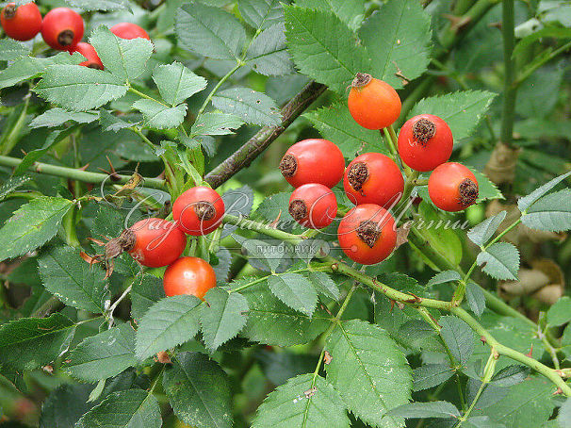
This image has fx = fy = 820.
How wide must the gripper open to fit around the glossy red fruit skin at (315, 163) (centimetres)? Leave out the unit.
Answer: 1.1
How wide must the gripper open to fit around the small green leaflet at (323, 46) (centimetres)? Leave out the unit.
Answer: 1.8
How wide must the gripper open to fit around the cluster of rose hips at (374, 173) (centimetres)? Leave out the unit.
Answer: 4.5
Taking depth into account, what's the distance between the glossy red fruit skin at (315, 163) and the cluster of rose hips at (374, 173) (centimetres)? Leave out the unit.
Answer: 1.6
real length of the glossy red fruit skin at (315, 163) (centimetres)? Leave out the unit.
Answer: 1.7
